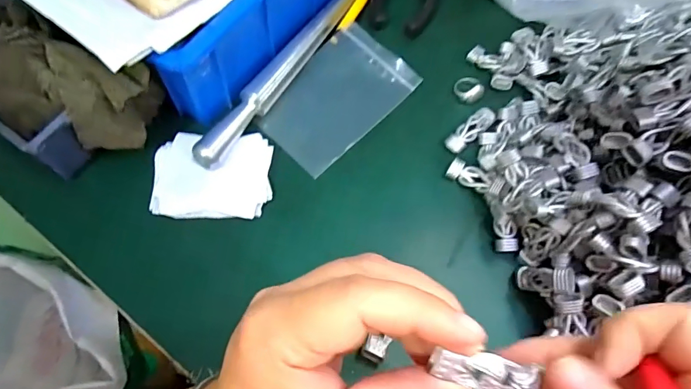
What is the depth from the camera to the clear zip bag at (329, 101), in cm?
35.0
